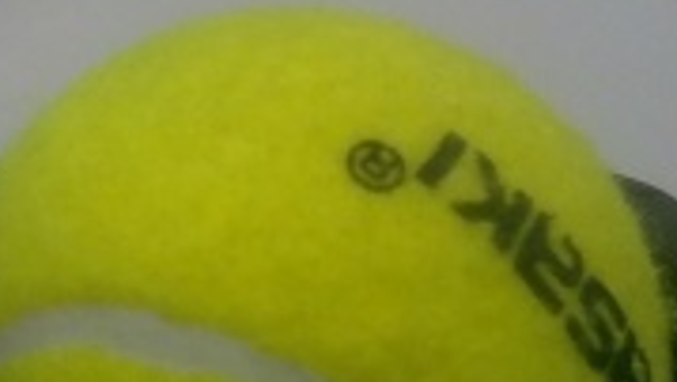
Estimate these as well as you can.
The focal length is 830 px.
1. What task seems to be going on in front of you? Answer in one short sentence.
The task may involve handling a tennis ball, but this close-up doesn't show enough to be sure.
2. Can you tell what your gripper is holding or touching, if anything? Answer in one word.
Unclear
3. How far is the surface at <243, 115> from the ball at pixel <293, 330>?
Best guess: 15 millimetres.
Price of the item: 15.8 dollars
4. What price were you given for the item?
15.8 dollars
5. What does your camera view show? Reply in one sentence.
It shows a close-up of a fuzzy yellow-green tennis ball with dark lettering and a pale curved seam, against a plain grey background.
